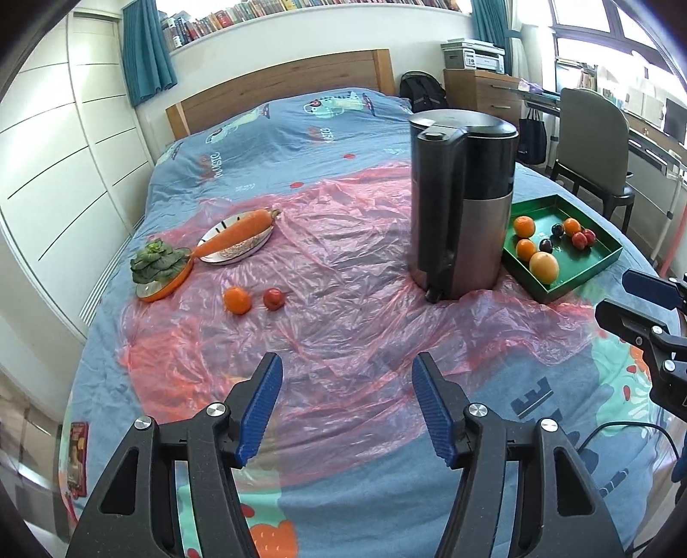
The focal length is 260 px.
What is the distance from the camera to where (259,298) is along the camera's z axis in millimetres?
408

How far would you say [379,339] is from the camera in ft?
1.04

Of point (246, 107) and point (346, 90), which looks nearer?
point (346, 90)

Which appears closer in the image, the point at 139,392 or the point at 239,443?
the point at 239,443

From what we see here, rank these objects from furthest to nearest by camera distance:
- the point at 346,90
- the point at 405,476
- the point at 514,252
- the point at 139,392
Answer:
the point at 346,90 > the point at 514,252 > the point at 139,392 > the point at 405,476

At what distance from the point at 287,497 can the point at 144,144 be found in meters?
2.14

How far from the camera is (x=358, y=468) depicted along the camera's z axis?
0.706ft

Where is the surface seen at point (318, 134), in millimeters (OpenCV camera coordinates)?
(-119, -715, 1056)

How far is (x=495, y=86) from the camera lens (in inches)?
46.12

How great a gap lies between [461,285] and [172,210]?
1.01 metres

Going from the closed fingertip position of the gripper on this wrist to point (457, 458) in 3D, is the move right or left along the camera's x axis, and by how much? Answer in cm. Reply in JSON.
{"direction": "right", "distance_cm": 3.3}

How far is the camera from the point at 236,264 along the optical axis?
1.583ft

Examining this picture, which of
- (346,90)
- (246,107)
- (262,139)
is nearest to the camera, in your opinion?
(262,139)

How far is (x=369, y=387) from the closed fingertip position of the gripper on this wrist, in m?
0.17

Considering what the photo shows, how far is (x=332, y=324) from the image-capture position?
349 millimetres

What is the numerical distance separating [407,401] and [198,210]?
0.84 m

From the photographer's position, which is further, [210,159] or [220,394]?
[210,159]

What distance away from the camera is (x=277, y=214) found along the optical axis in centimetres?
56.0

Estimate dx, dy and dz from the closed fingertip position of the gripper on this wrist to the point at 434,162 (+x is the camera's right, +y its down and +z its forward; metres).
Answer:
(0.072, -0.136, 0.055)

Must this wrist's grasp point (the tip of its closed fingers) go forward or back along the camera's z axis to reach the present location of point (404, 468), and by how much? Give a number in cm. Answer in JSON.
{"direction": "forward", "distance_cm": 7.7}

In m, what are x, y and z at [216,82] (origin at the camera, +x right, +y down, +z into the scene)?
(-0.843, -1.368, 1.174)

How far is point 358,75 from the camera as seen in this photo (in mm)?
1327

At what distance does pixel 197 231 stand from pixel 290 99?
40.67 inches

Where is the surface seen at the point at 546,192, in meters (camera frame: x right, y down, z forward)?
(0.529, -0.255, 0.505)

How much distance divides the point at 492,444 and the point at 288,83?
188.7 cm

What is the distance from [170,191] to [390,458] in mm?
1295

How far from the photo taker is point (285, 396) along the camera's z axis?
0.29m
